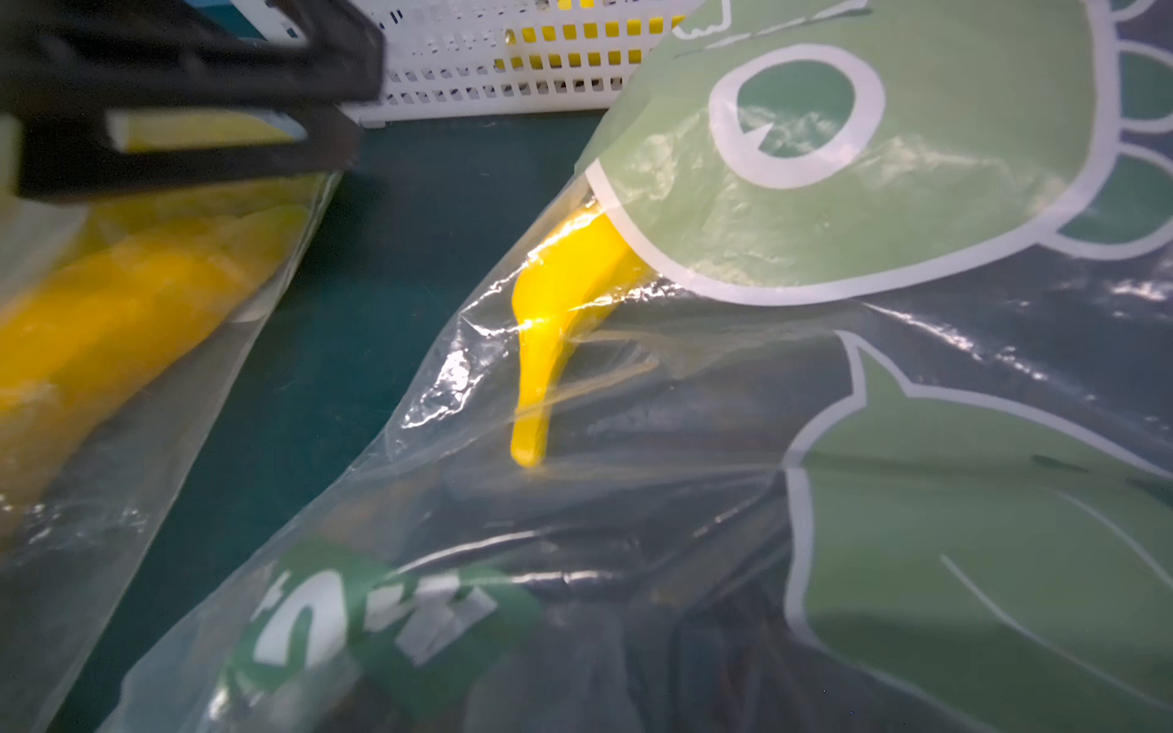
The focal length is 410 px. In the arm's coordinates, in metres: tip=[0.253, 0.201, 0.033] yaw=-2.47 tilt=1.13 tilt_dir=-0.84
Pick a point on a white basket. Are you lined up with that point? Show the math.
White basket: pixel (478, 57)
Spot straight below the gripper: (599, 604)
Gap right in the image ≈ -0.059 m
Gap up in the image ≈ 0.242 m
Image right, in the arm's axes = (cos(yaw), sin(yaw)) = (cos(-2.47), sin(-2.47)) = (-0.783, -0.622)
Image up, in the arm's axes = (-sin(yaw), cos(yaw)) = (0.622, -0.783)
Move = gap right · image right + gap up · image up = -0.059 · (-0.783, -0.622) + 0.242 · (0.622, -0.783) = (0.197, -0.153) m
New position = tip + move = (0.253, 0.201) + (0.197, -0.153) = (0.450, 0.048) m
Distance to move = √(0.197² + (-0.153)²) = 0.249 m
Lined up (within 0.02 m)? 0.249 ≥ 0.02, so no
